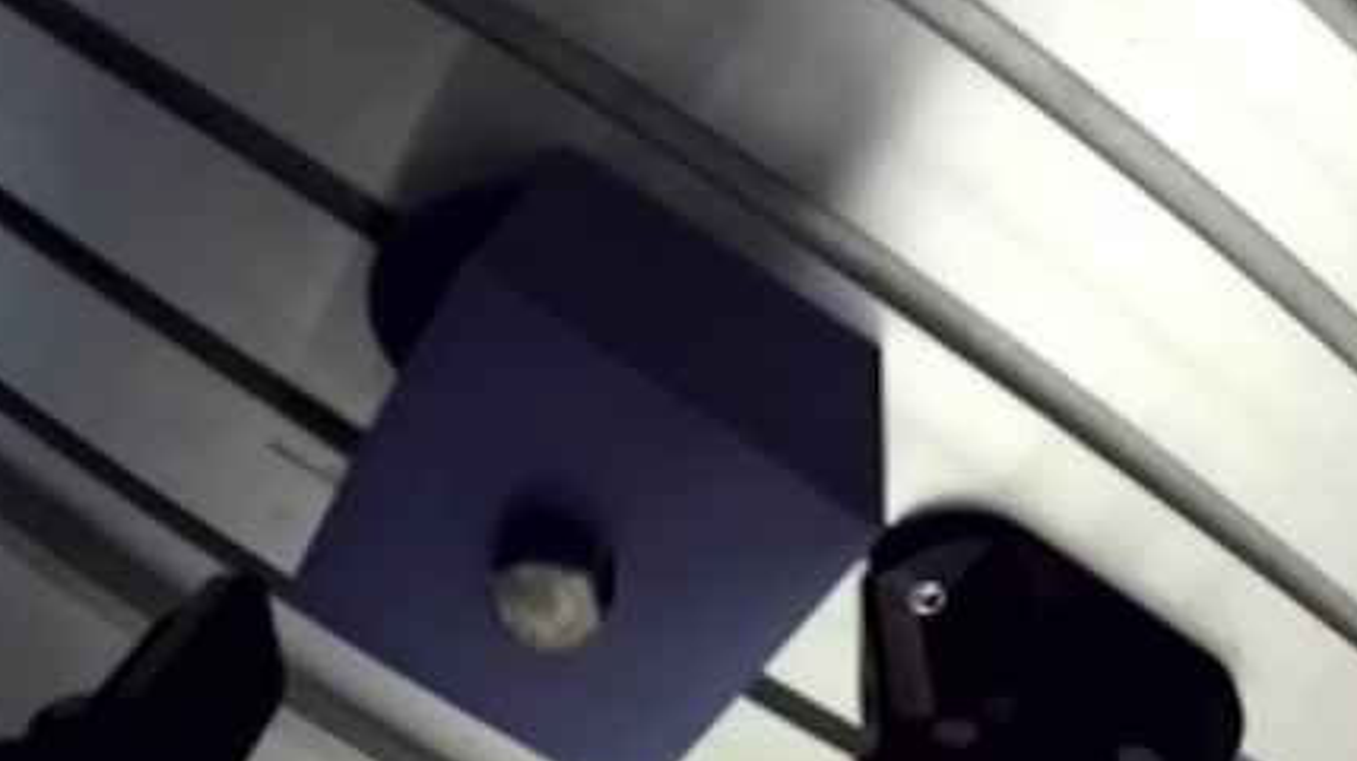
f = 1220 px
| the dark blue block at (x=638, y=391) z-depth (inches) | 7 |
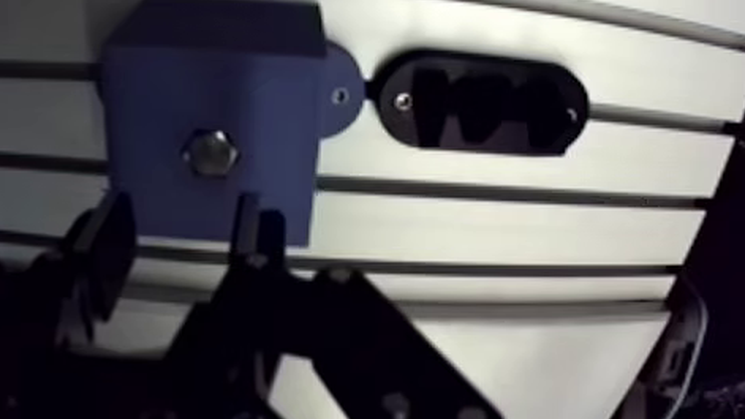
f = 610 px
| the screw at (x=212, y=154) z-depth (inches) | 8 |
